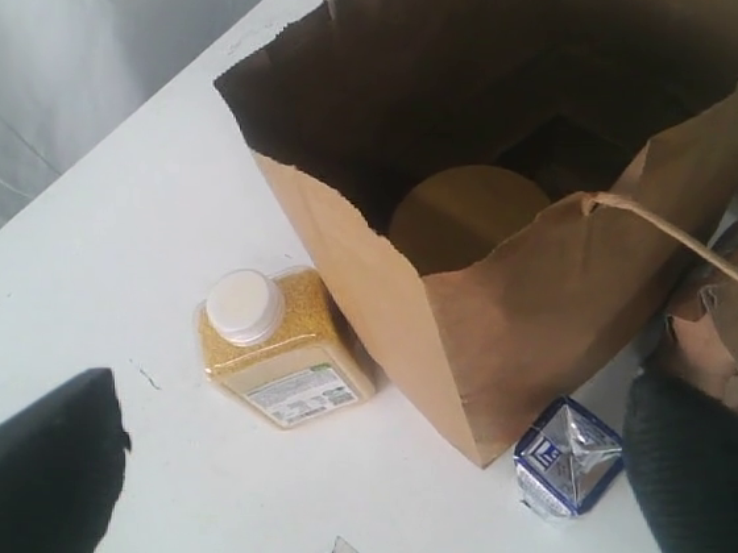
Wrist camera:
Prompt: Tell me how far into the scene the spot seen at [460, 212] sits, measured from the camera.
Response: 35.5 cm

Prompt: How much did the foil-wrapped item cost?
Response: Can't tell from the photo

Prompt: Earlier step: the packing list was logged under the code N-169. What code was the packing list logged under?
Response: N-169

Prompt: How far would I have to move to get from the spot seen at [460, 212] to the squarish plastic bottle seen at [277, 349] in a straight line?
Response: 13.1 cm

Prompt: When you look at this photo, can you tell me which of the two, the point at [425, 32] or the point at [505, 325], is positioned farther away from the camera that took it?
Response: The point at [425, 32]

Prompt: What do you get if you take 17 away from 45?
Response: Taking 17 away from 45 leaves 28.

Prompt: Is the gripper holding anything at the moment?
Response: No, the gripper's dark fingers are apart with nothing held between them.

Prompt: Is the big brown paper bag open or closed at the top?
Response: Open

